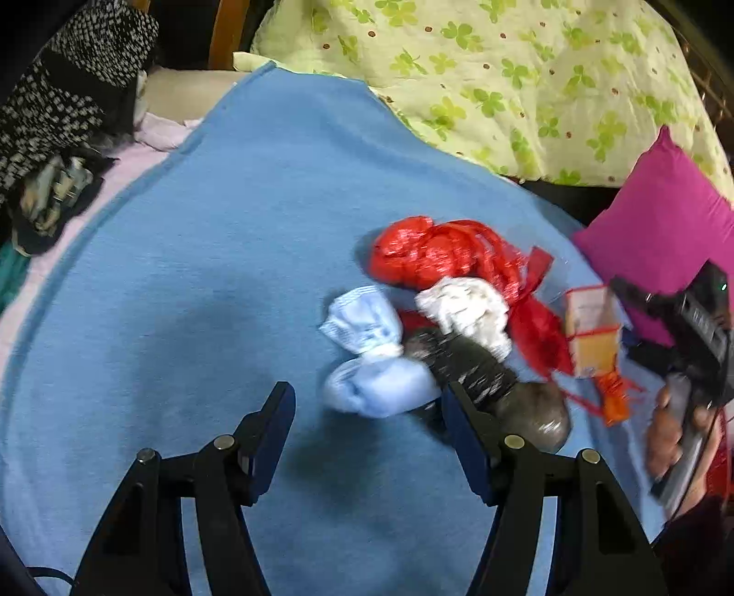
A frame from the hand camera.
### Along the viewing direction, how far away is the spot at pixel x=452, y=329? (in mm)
around 168 mm

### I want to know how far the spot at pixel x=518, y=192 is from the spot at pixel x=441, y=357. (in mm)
around 551 mm

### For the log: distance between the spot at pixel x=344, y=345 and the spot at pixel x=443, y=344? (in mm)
around 60 mm

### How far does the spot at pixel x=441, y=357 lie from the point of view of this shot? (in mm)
around 155 mm

